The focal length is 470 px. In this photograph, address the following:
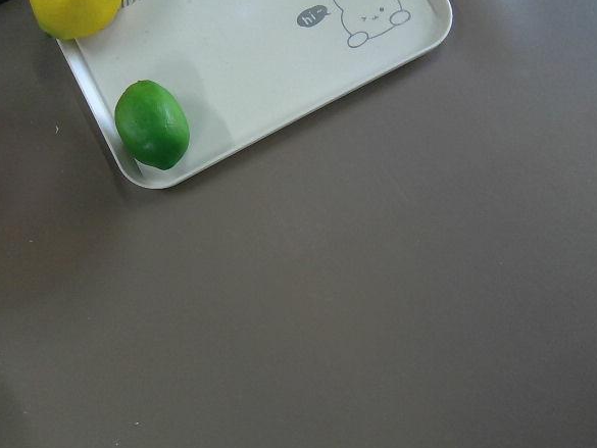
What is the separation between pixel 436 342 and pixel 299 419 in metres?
0.122

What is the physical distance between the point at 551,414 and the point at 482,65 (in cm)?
28.4

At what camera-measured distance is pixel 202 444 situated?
0.367 m

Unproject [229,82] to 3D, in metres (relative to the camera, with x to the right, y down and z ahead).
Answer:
(-0.059, -0.120, 0.403)

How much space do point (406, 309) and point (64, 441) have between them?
28.8 centimetres

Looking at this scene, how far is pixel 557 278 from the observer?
0.373m

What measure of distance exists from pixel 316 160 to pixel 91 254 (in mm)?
200

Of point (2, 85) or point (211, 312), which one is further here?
point (2, 85)

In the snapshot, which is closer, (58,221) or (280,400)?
(280,400)

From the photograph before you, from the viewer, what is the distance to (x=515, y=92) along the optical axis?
1.293 feet

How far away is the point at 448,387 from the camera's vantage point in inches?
14.39

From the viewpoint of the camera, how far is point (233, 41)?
40.8 centimetres

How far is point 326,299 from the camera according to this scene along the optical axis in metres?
0.378

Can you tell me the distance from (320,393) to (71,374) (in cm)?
19.8

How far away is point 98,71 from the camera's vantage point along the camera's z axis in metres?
0.409

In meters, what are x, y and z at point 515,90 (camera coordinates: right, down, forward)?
(0.181, -0.111, 0.394)

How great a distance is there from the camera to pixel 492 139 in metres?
0.390

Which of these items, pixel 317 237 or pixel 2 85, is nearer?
pixel 317 237

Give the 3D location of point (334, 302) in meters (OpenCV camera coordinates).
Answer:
(0.028, 0.063, 0.377)

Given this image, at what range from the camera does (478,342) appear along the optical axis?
0.369 meters

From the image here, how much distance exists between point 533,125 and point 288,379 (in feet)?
0.939
